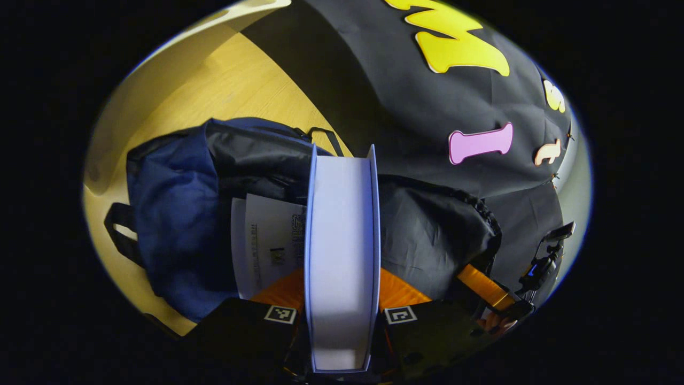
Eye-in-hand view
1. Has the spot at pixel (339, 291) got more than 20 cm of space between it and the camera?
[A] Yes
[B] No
[B]
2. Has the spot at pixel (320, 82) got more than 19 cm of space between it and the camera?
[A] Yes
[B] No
[A]
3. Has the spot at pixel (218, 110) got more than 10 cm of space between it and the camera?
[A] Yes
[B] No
[A]
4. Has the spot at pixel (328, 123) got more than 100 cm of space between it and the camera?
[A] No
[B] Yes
[A]
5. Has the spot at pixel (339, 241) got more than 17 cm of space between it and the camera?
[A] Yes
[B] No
[B]
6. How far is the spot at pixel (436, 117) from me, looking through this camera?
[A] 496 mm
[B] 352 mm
[B]
